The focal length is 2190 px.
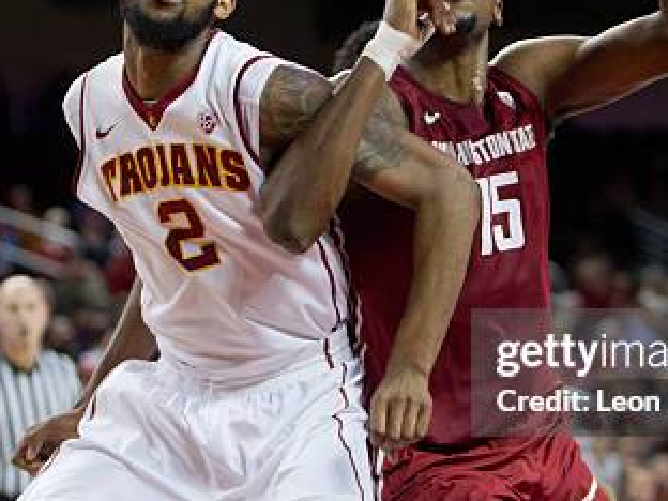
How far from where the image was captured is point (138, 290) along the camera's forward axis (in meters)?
4.92

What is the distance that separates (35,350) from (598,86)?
3731mm

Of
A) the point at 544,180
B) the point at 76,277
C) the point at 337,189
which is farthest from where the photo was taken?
the point at 76,277

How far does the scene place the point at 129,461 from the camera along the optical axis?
4427 mm

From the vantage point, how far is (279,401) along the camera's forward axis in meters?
4.44

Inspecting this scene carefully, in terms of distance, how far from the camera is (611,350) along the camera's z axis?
563 centimetres

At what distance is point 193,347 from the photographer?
4.51 meters

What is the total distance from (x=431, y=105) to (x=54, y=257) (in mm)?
10192

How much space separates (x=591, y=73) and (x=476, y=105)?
0.95 ft

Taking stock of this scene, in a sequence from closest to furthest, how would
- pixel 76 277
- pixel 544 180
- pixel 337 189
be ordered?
1. pixel 337 189
2. pixel 544 180
3. pixel 76 277

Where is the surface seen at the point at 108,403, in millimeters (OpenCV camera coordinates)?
(-472, 320, 4594)

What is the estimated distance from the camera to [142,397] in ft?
14.8

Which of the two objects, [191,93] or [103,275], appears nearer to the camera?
[191,93]

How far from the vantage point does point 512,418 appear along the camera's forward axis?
15.7 ft

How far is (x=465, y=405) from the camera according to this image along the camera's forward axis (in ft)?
15.6

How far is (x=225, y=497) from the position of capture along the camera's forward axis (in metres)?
4.36

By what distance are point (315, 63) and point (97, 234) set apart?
756 cm

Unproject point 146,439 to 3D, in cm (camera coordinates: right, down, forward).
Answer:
(-38, 39, 447)

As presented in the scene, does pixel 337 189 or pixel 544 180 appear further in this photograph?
pixel 544 180

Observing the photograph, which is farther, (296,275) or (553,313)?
(553,313)

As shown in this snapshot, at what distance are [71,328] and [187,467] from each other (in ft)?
26.2

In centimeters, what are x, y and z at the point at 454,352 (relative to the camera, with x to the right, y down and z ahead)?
(26, 22, 479)

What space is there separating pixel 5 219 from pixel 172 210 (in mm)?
11429
